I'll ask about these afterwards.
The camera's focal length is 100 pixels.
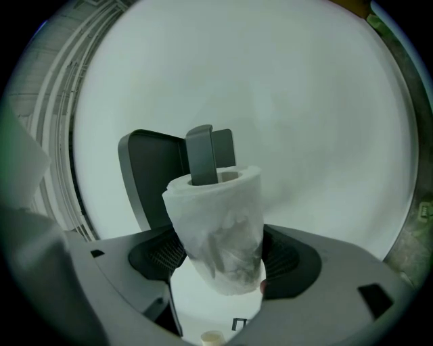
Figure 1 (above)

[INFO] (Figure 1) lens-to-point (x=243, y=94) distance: 12.9 centimeters
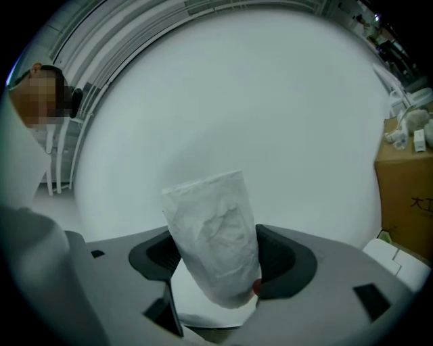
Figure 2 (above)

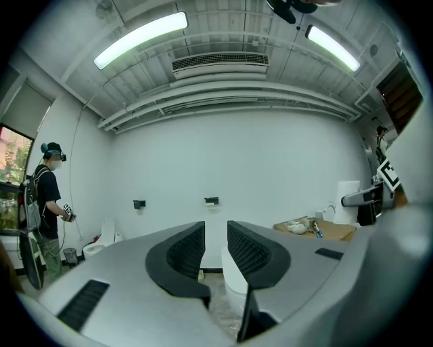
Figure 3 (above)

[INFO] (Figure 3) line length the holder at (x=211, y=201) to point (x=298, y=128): 205.3 centimeters
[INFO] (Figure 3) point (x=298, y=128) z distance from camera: 155.8 centimeters
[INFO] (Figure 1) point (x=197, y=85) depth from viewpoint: 13.8 centimeters
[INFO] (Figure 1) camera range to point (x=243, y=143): 14.5 centimeters
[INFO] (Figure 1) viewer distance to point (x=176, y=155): 14.1 centimeters
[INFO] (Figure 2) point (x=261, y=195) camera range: 31.6 centimeters
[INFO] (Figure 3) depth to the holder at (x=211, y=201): 133.7 centimeters
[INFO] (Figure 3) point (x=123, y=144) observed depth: 175.1 centimeters
